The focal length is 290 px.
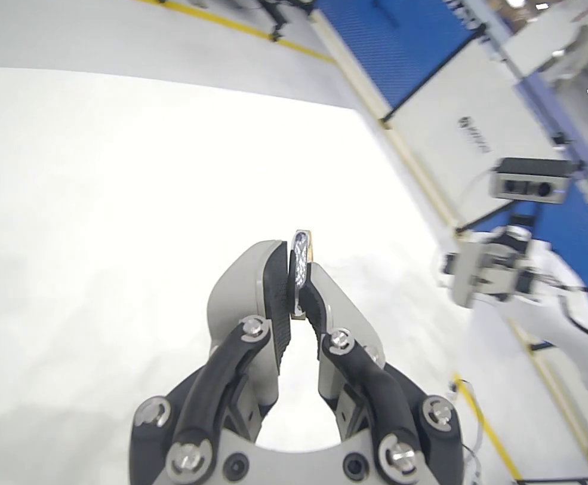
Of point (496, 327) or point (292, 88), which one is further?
point (496, 327)

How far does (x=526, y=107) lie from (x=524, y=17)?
182.4cm

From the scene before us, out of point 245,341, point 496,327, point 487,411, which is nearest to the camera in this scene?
point 245,341

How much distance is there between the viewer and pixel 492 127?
2413mm

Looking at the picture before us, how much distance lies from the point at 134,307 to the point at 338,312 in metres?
0.19

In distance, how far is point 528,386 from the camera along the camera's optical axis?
2.37 metres

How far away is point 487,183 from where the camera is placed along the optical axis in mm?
2581

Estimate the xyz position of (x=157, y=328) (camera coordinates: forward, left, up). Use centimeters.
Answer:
(22.8, 11.1, -7.0)

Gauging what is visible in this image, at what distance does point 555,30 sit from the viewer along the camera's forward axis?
2862 millimetres

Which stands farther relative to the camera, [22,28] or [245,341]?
[22,28]

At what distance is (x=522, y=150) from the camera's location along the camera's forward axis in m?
2.32

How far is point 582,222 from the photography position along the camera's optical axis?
2.13 metres

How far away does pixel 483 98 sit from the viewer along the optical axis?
2.39 metres

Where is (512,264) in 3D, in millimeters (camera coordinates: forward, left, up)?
(272, -219, -21)

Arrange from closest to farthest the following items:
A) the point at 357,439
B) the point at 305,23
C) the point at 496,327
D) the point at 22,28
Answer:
the point at 357,439, the point at 22,28, the point at 496,327, the point at 305,23

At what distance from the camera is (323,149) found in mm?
529

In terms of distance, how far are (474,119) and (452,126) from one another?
0.18 metres

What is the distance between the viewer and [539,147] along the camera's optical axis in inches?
88.06

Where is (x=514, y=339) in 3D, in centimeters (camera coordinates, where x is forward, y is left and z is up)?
(262.1, -219.3, -95.5)

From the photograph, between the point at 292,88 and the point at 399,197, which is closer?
the point at 399,197

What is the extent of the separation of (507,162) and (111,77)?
0.43 metres

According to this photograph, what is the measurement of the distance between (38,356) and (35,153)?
16.2cm

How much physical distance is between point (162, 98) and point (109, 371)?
0.30 m
